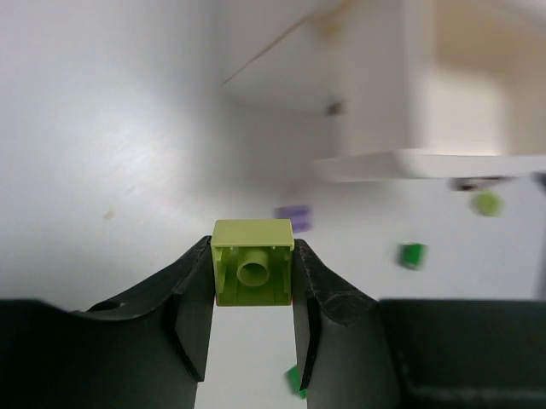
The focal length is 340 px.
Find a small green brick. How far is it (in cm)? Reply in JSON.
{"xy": [412, 253], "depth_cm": 49.0}
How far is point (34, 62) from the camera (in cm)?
29.0
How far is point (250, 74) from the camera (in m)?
0.30
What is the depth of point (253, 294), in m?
0.14
